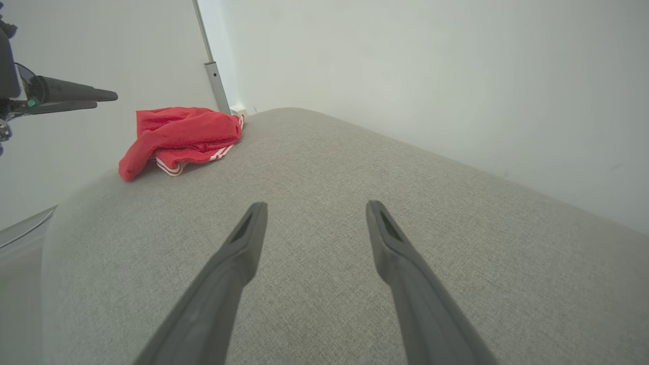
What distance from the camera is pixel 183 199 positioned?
304 mm

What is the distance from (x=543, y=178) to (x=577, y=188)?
4.6 centimetres

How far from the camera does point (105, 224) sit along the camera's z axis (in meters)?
0.29

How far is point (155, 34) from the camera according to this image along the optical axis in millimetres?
782

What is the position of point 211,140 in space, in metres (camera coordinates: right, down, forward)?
(-0.176, -0.093, 0.380)

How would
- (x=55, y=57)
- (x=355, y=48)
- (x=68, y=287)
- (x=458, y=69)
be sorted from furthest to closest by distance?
(x=55, y=57), (x=355, y=48), (x=458, y=69), (x=68, y=287)

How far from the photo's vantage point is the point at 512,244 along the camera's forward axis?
211 millimetres

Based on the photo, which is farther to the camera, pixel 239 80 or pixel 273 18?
pixel 239 80

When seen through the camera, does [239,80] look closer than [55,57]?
No

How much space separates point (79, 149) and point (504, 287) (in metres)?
1.14

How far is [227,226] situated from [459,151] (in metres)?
0.44

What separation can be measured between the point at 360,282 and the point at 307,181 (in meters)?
0.15

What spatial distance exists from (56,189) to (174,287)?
0.96m

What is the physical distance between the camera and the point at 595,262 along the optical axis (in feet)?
0.64

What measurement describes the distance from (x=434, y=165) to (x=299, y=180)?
0.582 feet

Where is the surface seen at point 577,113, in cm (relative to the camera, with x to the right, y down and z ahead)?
(35.3, -12.1, 33.1)

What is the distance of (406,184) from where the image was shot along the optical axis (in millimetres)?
288

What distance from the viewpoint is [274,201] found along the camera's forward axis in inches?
10.95

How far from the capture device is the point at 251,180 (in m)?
0.32

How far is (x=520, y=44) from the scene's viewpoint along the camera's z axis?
13.64 inches

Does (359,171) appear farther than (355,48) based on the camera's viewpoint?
No

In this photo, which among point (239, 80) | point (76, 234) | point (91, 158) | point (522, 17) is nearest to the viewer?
point (76, 234)

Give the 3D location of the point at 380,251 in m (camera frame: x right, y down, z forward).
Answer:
(0.020, 0.018, 0.088)
